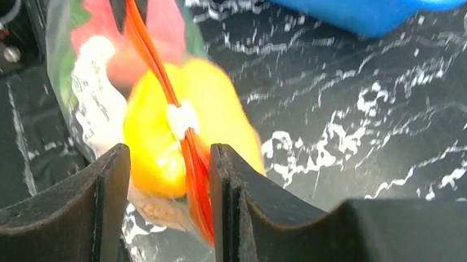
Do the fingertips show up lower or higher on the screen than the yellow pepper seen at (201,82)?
lower

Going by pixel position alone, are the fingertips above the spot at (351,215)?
yes

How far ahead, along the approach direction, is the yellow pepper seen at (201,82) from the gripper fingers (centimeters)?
3.9 cm

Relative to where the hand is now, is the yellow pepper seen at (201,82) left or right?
right

